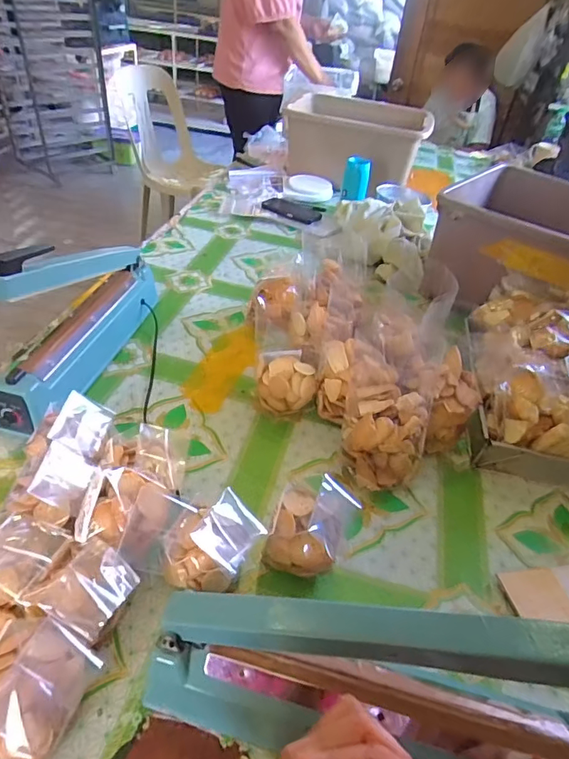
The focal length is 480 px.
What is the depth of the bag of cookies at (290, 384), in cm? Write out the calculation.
Endpoints: (287, 352), (287, 416)
True size ≈ 10.0 cm
Size in the image = 416 − 352 = 64 px
Depth = focal length × true size / size in the image = 480 × 10.0 / 64 = 75.0 cm
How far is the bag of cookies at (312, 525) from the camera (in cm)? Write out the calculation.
Endpoints: (334, 477), (285, 572)
True size ≈ 12.2 cm
Size in the image = √((334 − 285)² + (572 − 477)²) = 107 px
Depth = focal length × true size / size in the image = 480 × 12.2 / 107 = 54.7 cm
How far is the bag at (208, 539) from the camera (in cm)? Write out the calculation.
Endpoints: (234, 492), (172, 586)
True size ≈ 12.3 cm
Size in the image = √((234 − 172)² + (586 − 492)²) = 113 px
Depth = focal length × true size / size in the image = 480 × 12.3 / 113 = 52.2 cm
